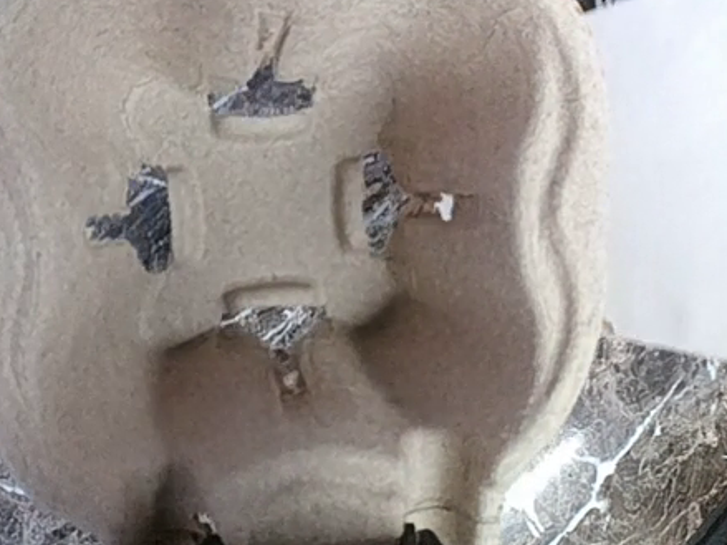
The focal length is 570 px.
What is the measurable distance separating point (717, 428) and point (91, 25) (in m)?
0.510

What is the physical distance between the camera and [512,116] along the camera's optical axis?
0.089 m

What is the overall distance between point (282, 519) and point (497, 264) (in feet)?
0.180

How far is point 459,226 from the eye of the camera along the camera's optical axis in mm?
103

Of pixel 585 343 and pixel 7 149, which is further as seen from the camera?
pixel 585 343

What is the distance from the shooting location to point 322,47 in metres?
0.095

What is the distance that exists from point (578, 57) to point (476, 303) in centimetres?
4.7

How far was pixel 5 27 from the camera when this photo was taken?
65 mm

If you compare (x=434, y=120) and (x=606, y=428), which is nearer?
(x=434, y=120)

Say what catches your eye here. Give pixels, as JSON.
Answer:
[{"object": "carrier", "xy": [272, 188]}]

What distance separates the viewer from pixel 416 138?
10.8 cm

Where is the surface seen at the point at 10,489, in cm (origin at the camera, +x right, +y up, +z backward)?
(-23.3, -14.9, -31.1)

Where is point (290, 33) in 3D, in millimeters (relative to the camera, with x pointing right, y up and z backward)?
(-12, 40, -90)

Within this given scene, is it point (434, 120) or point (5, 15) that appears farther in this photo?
point (434, 120)

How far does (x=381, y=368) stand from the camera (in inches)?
4.37

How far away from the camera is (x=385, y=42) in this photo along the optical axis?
0.309 feet

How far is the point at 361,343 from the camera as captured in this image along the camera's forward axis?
11.8 centimetres
